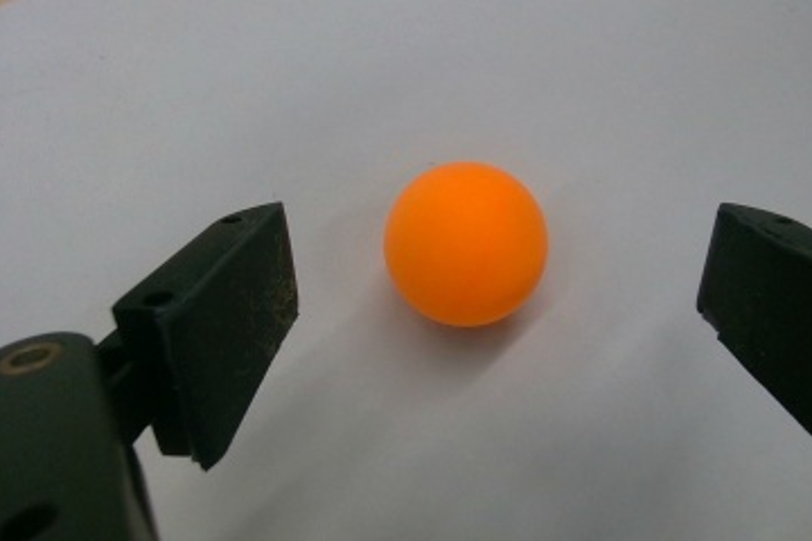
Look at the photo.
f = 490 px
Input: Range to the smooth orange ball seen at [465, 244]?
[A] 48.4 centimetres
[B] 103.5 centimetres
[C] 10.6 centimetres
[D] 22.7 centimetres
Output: [C]
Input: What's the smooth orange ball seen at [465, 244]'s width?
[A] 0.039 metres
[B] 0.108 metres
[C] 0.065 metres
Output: [A]
